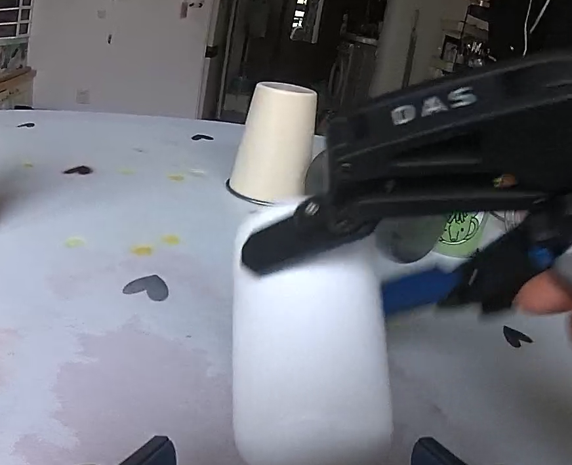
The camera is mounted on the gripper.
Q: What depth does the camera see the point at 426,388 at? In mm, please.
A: 245 mm
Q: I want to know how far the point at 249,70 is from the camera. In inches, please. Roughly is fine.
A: 178 in
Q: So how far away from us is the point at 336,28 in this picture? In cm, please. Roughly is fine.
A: 448 cm
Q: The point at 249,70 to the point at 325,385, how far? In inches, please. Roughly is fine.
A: 184 in
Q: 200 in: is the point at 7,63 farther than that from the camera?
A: nope
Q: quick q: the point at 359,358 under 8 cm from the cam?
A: nope
